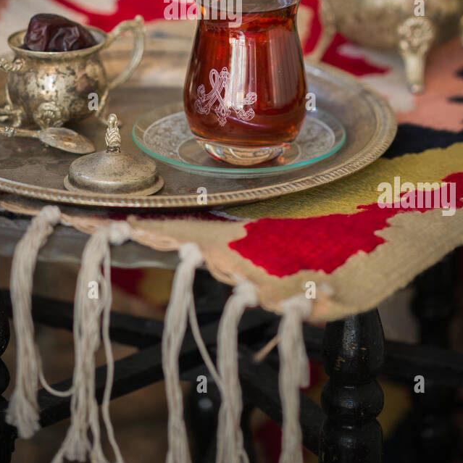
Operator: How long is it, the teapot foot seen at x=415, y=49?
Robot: 4.2 cm
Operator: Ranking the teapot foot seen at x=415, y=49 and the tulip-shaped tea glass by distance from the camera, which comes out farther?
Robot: the teapot foot
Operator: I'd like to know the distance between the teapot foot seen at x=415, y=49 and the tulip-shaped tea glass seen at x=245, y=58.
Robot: 16.6 cm
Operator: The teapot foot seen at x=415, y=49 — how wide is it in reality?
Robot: 1.8 cm
